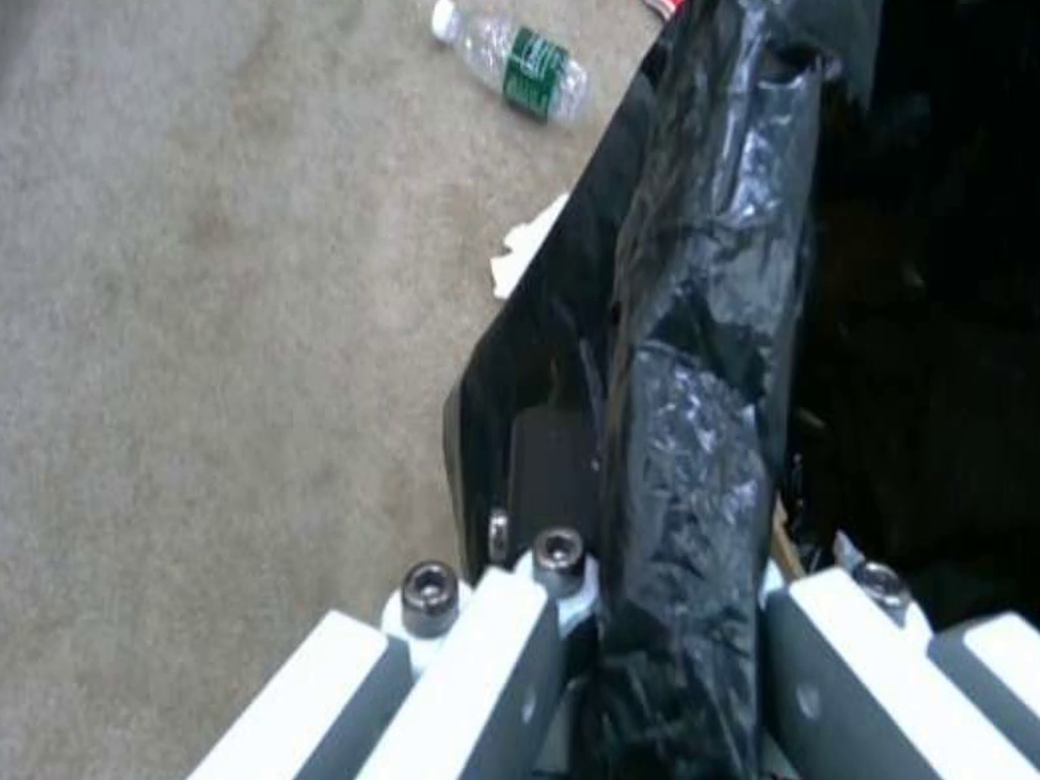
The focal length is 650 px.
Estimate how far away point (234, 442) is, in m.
0.50
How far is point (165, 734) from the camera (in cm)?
43.0
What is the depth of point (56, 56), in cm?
57.1
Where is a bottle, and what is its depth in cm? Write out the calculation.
Pixel: (506, 53)
Endpoints: (433, 16), (583, 101)
Span in the image = sqrt((583 - 433)^2 + (101 - 16)^2) = 172 px
Actual span: about 17.1 cm
Depth = focal length * actual span / span in the image = 650 * 17.1 / 172 = 64.6 cm
